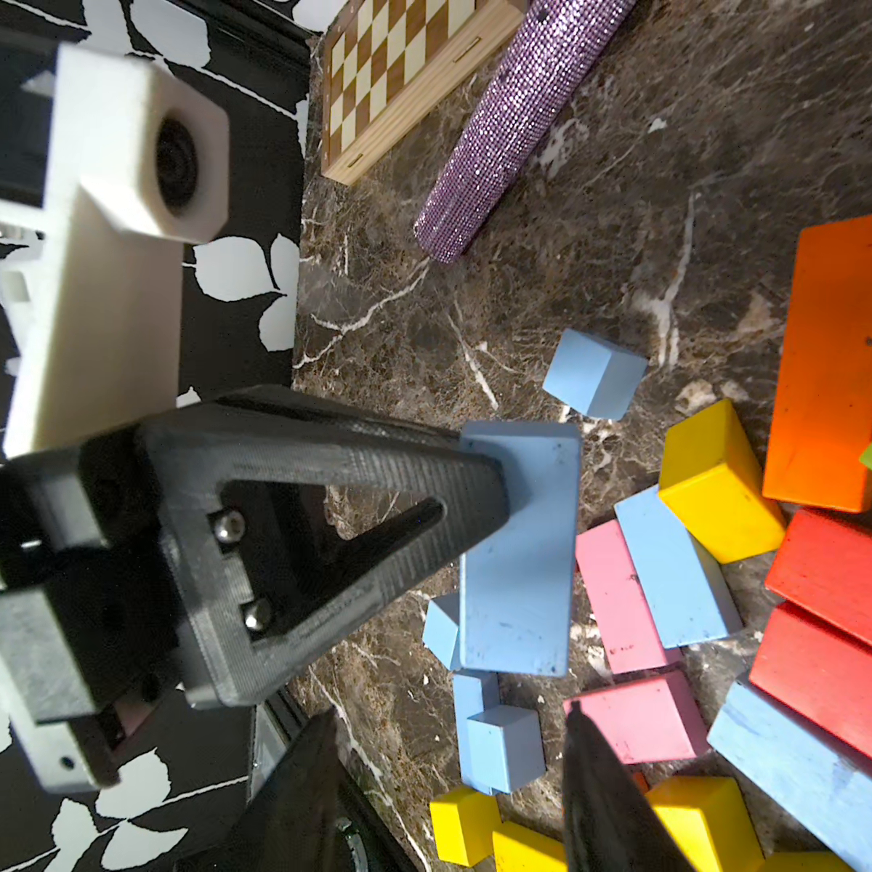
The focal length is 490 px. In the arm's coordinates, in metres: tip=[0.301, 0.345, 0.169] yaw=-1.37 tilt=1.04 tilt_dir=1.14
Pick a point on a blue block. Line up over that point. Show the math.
Blue block: pixel (517, 570)
Spot straight below the gripper: (759, 618)
Offset right in the picture: about -0.001 m
Offset up in the picture: about 0.026 m
Picture right, in the arm's axes = (cos(yaw), sin(yaw)) = (cos(-1.37), sin(-1.37)) = (0.199, -0.980)
Picture up, in the arm's axes = (-sin(yaw), cos(yaw)) = (0.980, 0.199)
Move = offset right * picture right + offset up * picture up = -0.001 * (0.199, -0.980) + 0.026 * (0.980, 0.199) = (0.025, 0.006) m
Target = tip + move = (0.301, 0.345) + (0.025, 0.006) = (0.326, 0.351) m
Length of the move = sqrt(0.025^2 + 0.006^2) = 0.026 m
Already lined up (within 0.02 m)? 0.026 >= 0.02, so no
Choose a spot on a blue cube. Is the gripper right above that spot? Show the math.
Blue cube: pixel (594, 373)
Spot straight below the gripper: (759, 618)
Offset right in the picture: about -0.057 m
Offset up in the picture: about 0.091 m
Picture right, in the arm's axes = (cos(yaw), sin(yaw)) = (cos(-1.37), sin(-1.37)) = (0.199, -0.980)
Picture up, in the arm's axes = (-sin(yaw), cos(yaw)) = (0.980, 0.199)
Move = offset right * picture right + offset up * picture up = -0.057 * (0.199, -0.980) + 0.091 * (0.980, 0.199) = (0.078, 0.074) m
Target = tip + move = (0.301, 0.345) + (0.078, 0.074) = (0.379, 0.419) m
Length of the move = sqrt(0.078^2 + 0.074^2) = 0.108 m
Lined up (within 0.02 m)? 0.108 >= 0.02, so no
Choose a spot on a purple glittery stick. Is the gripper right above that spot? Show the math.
Purple glittery stick: pixel (564, 31)
Spot straight below the gripper: (759, 618)
Offset right in the picture: about -0.064 m
Offset up in the picture: about 0.245 m
Picture right, in the arm's axes = (cos(yaw), sin(yaw)) = (cos(-1.37), sin(-1.37)) = (0.199, -0.980)
Picture up, in the arm's axes = (-sin(yaw), cos(yaw)) = (0.980, 0.199)
Move = offset right * picture right + offset up * picture up = -0.064 * (0.199, -0.980) + 0.245 * (0.980, 0.199) = (0.227, 0.111) m
Target = tip + move = (0.301, 0.345) + (0.227, 0.111) = (0.528, 0.456) m
Length of the move = sqrt(0.227^2 + 0.111^2) = 0.253 m
Lined up (within 0.02 m)? 0.253 >= 0.02, so no
